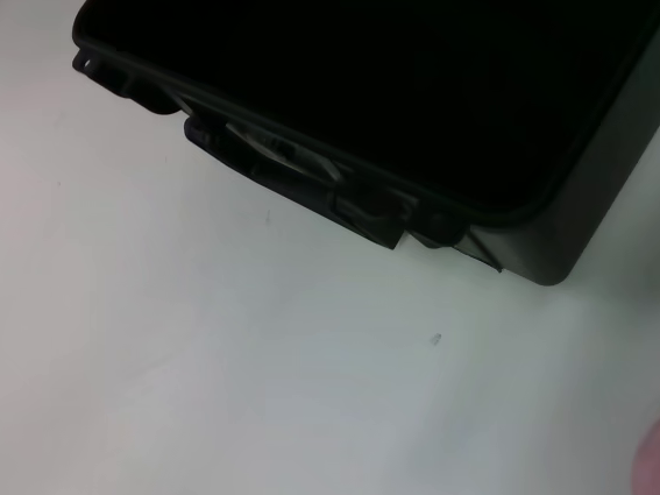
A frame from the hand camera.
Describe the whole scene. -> A black case with a dark interior sits open on a plain white surface, with a handle and latches along its front side. A blurry pink shape shows at the lower right edge. The rest of the surface is mostly bare, apart from a few small marks.
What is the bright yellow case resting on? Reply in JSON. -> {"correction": "The case is black, not bright yellow.", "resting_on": "a plain white surface"}
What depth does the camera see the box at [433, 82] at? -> About 13.8 inches.
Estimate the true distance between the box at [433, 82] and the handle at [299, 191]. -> About 3.3 inches.
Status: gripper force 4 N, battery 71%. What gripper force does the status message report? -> The reported gripper force is 4 N.
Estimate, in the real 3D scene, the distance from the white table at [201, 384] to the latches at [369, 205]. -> About 5.9 inches.
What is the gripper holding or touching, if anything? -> No gripper can be clearly made out in the view, and nothing is seen being held.
